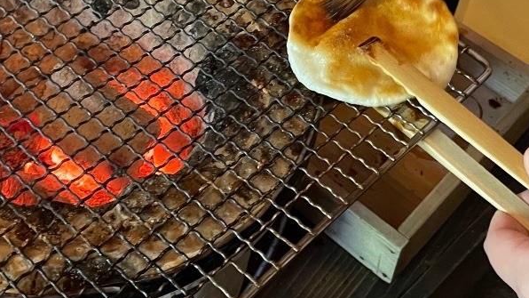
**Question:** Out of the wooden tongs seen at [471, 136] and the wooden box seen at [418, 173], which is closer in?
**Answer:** the wooden tongs

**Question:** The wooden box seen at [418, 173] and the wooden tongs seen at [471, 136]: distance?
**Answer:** 188 mm

